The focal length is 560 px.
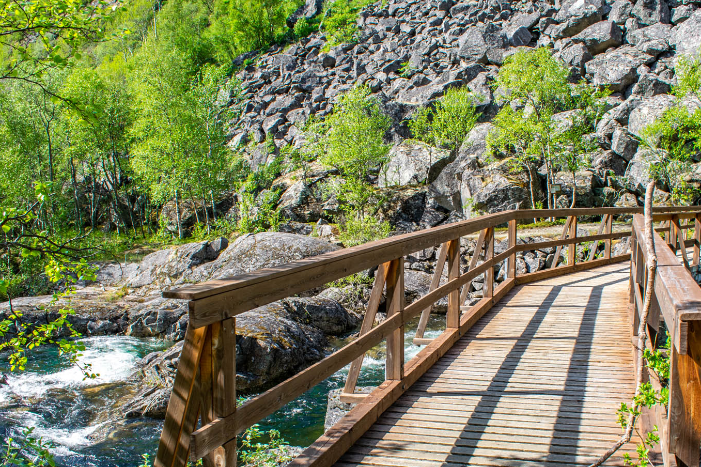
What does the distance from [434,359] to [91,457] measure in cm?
568

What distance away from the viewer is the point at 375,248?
4013 mm

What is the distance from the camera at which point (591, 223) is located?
24196 millimetres

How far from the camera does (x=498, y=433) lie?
3.88 meters

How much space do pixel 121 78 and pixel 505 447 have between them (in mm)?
54391

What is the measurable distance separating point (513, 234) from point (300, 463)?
21.1ft

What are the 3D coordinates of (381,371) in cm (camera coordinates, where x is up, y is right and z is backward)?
(-290, 66, -1158)

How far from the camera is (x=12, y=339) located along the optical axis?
9.85 feet

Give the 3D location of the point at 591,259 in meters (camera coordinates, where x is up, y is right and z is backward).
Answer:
(-0.64, 5.93, -13.28)

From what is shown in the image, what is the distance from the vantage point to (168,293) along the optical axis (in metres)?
2.33

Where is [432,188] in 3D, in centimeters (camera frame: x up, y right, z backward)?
(227, 421, -2854)

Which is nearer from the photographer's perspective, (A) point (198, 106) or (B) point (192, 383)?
(B) point (192, 383)

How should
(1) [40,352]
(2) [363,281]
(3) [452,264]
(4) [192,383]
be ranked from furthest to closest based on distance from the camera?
(2) [363,281]
(1) [40,352]
(3) [452,264]
(4) [192,383]

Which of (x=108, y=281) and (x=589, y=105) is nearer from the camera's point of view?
(x=108, y=281)

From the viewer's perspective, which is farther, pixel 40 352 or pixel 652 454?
pixel 40 352

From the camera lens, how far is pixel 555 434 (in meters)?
3.79

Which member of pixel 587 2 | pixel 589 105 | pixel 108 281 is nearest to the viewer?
pixel 108 281

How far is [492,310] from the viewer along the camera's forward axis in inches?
317

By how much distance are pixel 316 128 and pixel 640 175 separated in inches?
762

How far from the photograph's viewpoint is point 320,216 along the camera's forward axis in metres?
29.9

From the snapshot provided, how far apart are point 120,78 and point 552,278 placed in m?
49.2

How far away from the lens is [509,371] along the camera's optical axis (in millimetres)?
5306

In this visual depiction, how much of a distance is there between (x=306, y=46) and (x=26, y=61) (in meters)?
53.5
